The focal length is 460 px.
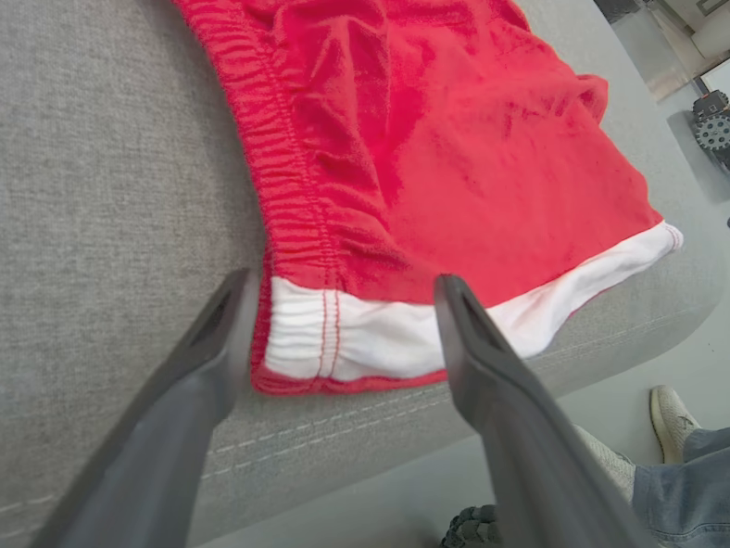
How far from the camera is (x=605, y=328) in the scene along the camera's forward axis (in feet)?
0.904

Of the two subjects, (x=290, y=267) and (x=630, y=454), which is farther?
(x=630, y=454)

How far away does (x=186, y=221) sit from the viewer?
115mm

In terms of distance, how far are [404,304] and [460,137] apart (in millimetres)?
92

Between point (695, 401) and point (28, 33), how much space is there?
1.369 meters

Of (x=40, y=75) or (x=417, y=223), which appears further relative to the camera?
(x=417, y=223)

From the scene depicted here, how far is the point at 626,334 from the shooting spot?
0.305 meters

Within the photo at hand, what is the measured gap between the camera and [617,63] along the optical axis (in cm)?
46.6

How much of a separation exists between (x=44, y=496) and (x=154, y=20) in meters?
0.123

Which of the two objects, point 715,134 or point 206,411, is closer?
point 206,411

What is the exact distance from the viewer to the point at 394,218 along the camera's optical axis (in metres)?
0.150

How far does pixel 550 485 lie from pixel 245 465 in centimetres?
7.8

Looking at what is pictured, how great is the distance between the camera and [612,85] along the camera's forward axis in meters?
0.406

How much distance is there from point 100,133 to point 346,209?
64 millimetres

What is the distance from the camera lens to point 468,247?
0.174 meters

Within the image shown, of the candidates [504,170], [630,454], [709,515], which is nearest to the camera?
[504,170]

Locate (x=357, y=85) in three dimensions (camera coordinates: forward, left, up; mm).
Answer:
(136, 2, 57)

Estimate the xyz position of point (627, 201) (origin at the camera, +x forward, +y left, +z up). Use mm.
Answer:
(275, -154, 43)

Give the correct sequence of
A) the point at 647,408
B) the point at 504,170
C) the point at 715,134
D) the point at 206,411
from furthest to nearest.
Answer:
the point at 715,134 > the point at 647,408 > the point at 504,170 > the point at 206,411

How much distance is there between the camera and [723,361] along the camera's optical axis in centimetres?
133.1

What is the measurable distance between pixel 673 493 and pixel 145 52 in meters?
0.801

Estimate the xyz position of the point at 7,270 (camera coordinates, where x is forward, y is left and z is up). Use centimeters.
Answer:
(8.8, 7.5, 0.1)

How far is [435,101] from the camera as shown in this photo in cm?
17.8
